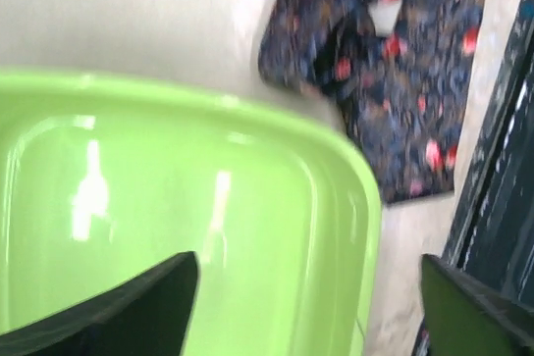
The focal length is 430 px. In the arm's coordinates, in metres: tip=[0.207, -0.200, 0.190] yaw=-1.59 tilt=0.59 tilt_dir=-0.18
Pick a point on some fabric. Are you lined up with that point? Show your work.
Fabric: at (394, 78)
Where the gripper would land: (292, 163)
Offset right in the picture ≈ 0.072 m
Offset up in the picture ≈ 0.063 m
Picture right, in the arm's axes = (cos(yaw), sin(yaw)) = (cos(-1.59), sin(-1.59)) = (-0.019, -1.000)
Picture up, in the arm's axes = (-sin(yaw), cos(yaw)) = (1.000, -0.019)
Move = offset right × picture right + offset up × picture up = 0.072 × (-0.019, -1.000) + 0.063 × (1.000, -0.019) = (0.062, -0.073) m
Target = tip + move = (0.207, -0.200) + (0.062, -0.073) = (0.269, -0.273) m
Distance to move = √(0.062² + (-0.073)²) = 0.096 m
Lined up (within 0.02 m)? 0.096 ≥ 0.02, so no
